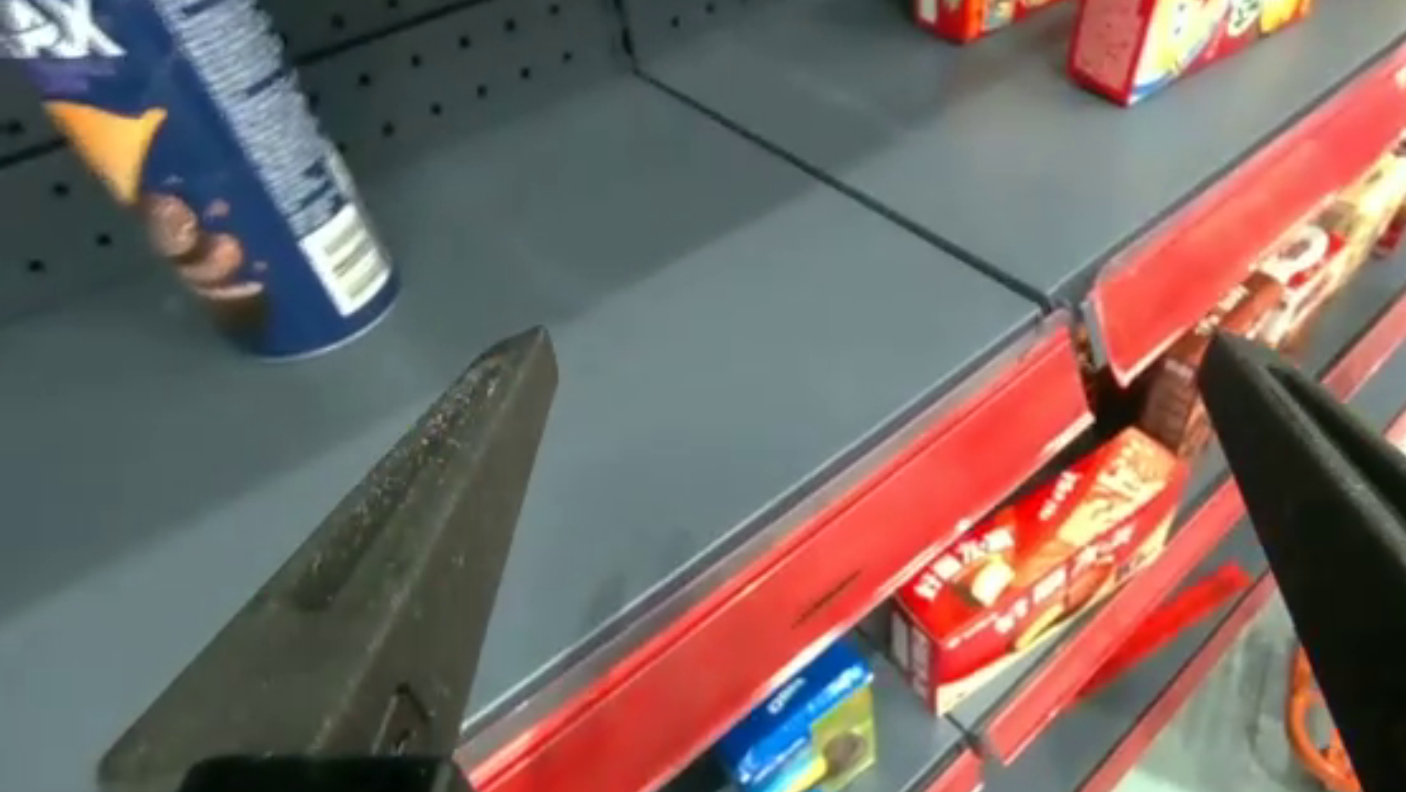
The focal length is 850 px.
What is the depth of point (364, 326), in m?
0.314
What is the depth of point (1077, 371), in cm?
30.4
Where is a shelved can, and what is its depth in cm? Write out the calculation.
Position in the image: (216, 140)
Edge pixels: (99, 180), (296, 75)
Span in the image = √((296 - 99)² + (180 - 75)²) = 223 px
Actual span ≈ 6.7 cm
Distance = focal length · actual span / span in the image = 850 · 6.7 / 223 = 25.5 cm
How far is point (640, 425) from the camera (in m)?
0.275
